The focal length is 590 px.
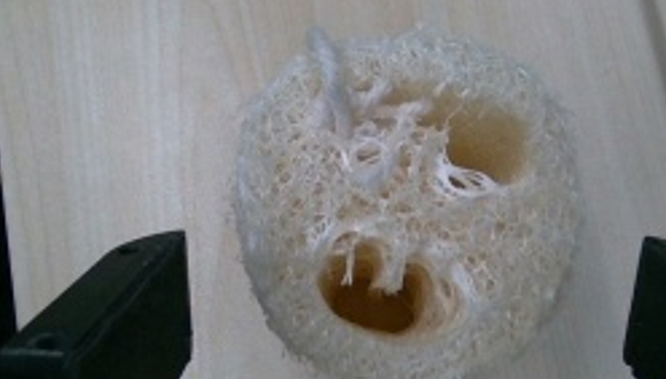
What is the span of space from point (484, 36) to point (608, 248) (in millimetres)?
75

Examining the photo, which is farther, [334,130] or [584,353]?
[584,353]

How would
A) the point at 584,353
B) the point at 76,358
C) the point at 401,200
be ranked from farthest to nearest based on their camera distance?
the point at 584,353 > the point at 401,200 > the point at 76,358

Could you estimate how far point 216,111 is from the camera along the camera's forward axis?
7.38 inches

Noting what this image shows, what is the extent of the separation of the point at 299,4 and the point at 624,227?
122 millimetres

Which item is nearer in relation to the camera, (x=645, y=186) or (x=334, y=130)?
(x=334, y=130)

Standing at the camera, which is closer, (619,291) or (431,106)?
(431,106)

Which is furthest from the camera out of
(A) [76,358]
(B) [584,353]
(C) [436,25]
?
(C) [436,25]

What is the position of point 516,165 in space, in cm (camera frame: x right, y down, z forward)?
(3.7, -0.5, 11.5)

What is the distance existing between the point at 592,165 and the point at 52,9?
18.1cm

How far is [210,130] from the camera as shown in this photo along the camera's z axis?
187 mm

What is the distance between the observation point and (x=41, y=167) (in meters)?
0.189

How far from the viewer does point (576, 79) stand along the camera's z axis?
17.9cm

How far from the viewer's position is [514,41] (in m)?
0.183

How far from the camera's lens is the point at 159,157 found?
0.186m

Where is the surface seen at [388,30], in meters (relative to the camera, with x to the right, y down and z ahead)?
(0.018, -0.050, 0.187)

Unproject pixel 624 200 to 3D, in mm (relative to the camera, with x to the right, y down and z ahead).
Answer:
(87, 3, 171)

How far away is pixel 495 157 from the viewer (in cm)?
11.8

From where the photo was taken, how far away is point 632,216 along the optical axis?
0.170 metres

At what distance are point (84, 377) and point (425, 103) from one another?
3.10 inches

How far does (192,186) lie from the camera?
0.184 m

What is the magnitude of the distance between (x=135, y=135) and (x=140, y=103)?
0.011 metres

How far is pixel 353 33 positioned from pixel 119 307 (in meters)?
0.135
